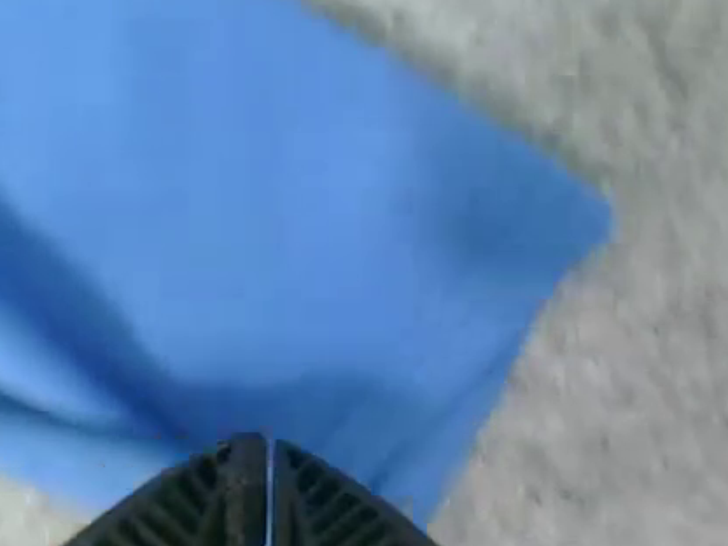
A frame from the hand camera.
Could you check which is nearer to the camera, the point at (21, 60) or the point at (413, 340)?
point at (21, 60)
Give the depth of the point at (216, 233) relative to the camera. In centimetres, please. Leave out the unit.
18.5
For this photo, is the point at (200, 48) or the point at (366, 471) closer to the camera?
point at (200, 48)
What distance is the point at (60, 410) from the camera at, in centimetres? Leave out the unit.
18.9
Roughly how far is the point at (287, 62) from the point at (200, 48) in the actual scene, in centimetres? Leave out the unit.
1.9
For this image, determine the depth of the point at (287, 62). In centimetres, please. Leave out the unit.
17.4
